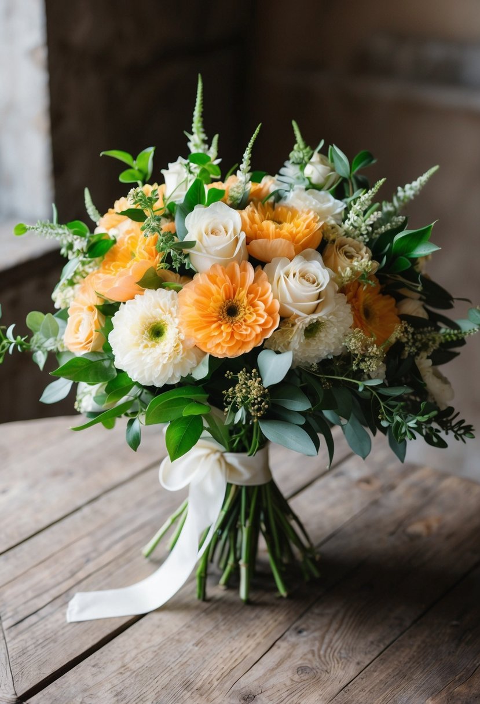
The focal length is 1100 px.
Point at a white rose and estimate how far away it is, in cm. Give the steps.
Pixel: (301, 284)
Opposite edges: (270, 261), (333, 306)
Size in pixels = √((333 - 270)² + (306 - 261)²) = 77 px
Physical size ≈ 6.2 cm
Depth = focal length × physical size / size in pixels = 1100 × 6.2 / 77 = 88.6 cm
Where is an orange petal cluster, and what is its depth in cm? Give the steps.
Pixel: (228, 309)
Opposite edges: (180, 322), (274, 299)
Size in pixels = √((274 - 180)² + (322 - 299)²) = 97 px
Physical size ≈ 7.8 cm
Depth = focal length × physical size / size in pixels = 1100 × 7.8 / 97 = 88.5 cm
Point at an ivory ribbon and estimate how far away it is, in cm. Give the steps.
Pixel: (199, 517)
Opposite edges: (88, 620), (265, 447)
Size in pixels = √((265 - 88)² + (620 - 447)²) = 248 px
Physical size ≈ 22.7 cm
Depth = focal length × physical size / size in pixels = 1100 × 22.7 / 248 = 100.7 cm
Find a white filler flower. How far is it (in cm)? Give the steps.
Pixel: (152, 340)
Opposite edges: (136, 296), (168, 383)
Size in pixels = √((168 - 136)² + (383 - 296)²) = 93 px
Physical size ≈ 7.5 cm
Depth = focal length × physical size / size in pixels = 1100 × 7.5 / 93 = 88.7 cm
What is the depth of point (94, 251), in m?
0.962
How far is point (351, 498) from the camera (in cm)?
117.8
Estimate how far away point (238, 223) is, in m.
0.889
